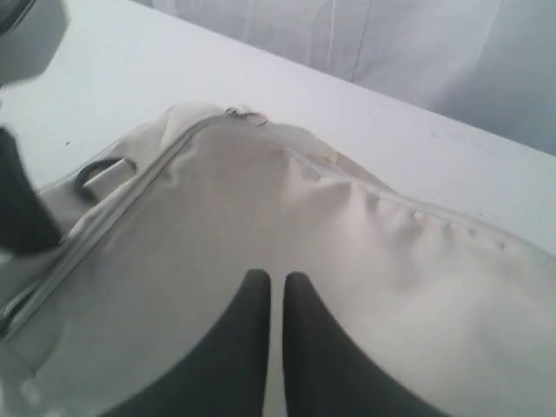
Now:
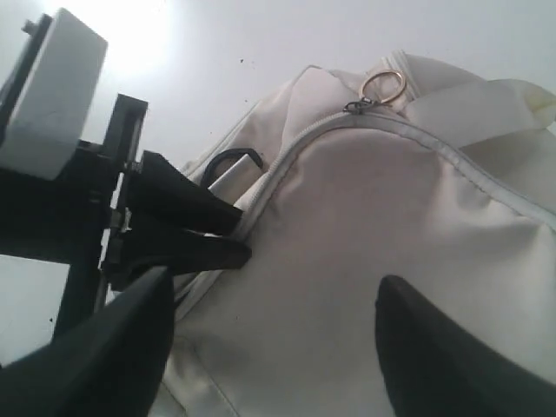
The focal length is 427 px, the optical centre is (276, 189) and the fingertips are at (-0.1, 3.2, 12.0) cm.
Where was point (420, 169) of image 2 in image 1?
[274, 164]
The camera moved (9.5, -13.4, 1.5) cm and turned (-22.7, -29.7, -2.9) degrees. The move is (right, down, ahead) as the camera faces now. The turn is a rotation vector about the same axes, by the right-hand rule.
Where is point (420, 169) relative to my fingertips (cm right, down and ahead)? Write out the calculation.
Same point in image 1: (274, 164)
Lens distortion: small
With the camera's turn undone = (274, 164) rotated by (22.7, 29.7, 2.9) degrees = (543, -37)
Shift in y = -37 − 169 = -206 px
Pixels from centre = -37 − 189 = -226 px
Depth = (focal length × move down − pixels from centre × move ahead) ÷ shift = (427 × (-13.4) − (-226) × 1.5) ÷ (-206) = (-5721.8 − (-339)) ÷ (-206) = -5382.8 ÷ (-206) = 26.1 cm
Right of the camera = (x − centre x) × depth ÷ focal length = (420 − 276) × 26.1 ÷ 427 = 8.8 cm
Down from the camera = (y − centre y) × depth ÷ focal length = (169 − 189) × 26.1 ÷ 427 = -1.2 cm
Offset = (right, down, depth) − fingertips = (8.8, -1.2, 26.1) − (-0.1, 3.2, 12.0) = (8.9, -4.4, 14.1) cm
If I closed now, would that point be between the fingertips? no
